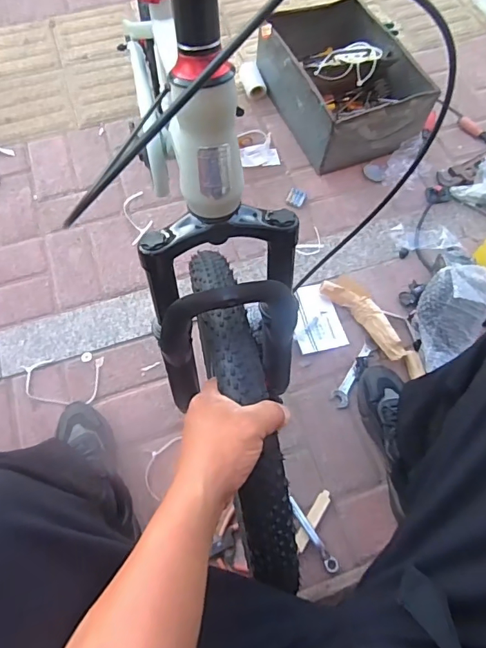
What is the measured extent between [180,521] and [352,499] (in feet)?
1.825

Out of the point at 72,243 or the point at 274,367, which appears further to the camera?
the point at 72,243

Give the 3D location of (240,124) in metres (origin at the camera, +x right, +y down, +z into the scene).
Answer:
(-0.005, -0.507, 1.145)

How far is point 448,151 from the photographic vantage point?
3.766 ft

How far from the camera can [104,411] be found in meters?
0.877

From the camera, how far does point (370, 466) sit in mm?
877

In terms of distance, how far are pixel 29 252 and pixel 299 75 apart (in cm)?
72.9

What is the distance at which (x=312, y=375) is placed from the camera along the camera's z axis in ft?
3.065

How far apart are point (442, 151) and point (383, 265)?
1.276ft

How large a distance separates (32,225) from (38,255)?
0.286 ft

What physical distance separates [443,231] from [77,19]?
1187 mm

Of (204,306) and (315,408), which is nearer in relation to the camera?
(204,306)

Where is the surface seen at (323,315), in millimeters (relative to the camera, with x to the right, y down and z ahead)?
(163, -19, 971)

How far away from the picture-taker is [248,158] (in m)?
1.101

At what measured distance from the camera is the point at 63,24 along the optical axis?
49.75 inches

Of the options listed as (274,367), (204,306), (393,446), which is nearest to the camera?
(204,306)

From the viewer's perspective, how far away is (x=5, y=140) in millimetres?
1098

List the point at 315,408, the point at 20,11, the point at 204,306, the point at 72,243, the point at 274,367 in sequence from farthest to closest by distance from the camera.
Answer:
the point at 20,11 → the point at 72,243 → the point at 315,408 → the point at 274,367 → the point at 204,306

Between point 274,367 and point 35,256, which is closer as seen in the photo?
point 274,367

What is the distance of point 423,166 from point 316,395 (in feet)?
2.141

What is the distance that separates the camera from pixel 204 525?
0.389 meters

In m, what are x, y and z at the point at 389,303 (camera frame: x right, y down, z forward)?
(0.303, -0.047, 0.989)

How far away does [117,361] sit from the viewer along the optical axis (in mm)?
926
